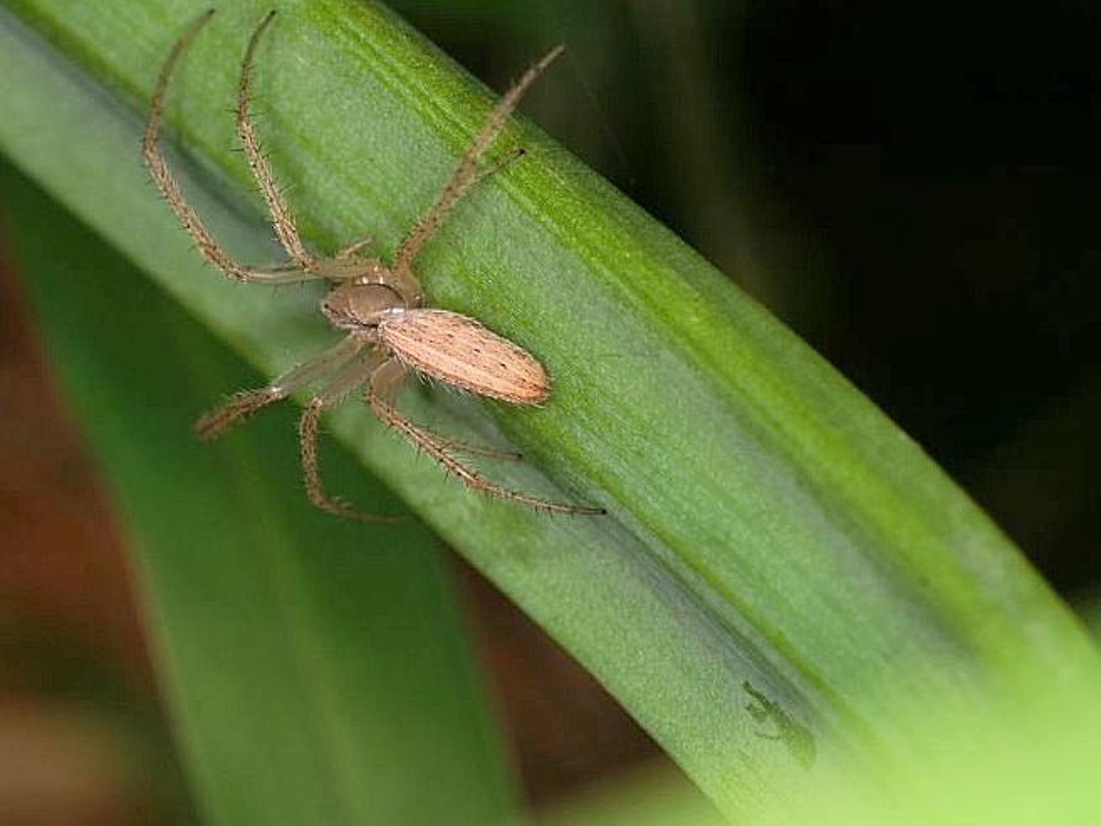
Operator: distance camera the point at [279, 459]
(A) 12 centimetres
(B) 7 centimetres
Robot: (B) 7 centimetres
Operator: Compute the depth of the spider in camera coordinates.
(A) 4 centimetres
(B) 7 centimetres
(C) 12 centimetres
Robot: (B) 7 centimetres
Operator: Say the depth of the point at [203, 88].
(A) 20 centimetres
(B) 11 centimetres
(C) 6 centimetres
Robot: (C) 6 centimetres
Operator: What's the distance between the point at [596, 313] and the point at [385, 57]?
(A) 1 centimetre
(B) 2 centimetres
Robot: (A) 1 centimetre
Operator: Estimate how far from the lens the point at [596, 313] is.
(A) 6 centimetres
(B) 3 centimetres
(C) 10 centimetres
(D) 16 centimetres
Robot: (A) 6 centimetres
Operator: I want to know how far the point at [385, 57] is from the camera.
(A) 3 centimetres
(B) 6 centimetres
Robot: (B) 6 centimetres
